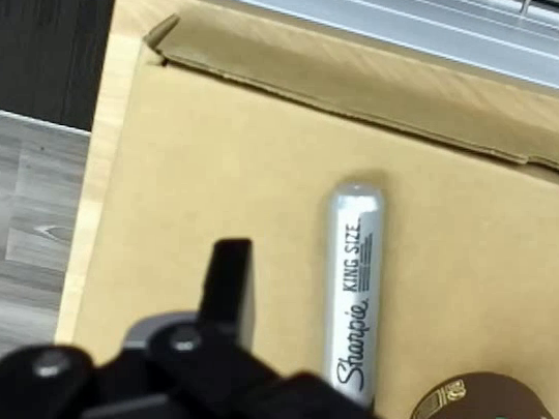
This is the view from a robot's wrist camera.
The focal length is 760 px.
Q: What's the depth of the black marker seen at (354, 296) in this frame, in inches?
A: about 11.2 inches
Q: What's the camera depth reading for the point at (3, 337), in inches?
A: about 57.2 inches
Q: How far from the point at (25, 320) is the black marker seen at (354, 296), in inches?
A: about 49.7 inches
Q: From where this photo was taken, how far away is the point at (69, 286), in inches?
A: about 15.7 inches
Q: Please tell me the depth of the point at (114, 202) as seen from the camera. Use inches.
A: about 11.5 inches
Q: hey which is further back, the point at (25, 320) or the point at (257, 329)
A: the point at (25, 320)
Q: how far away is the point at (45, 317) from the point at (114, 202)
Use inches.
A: about 47.9 inches
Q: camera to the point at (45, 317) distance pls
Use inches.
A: about 56.4 inches
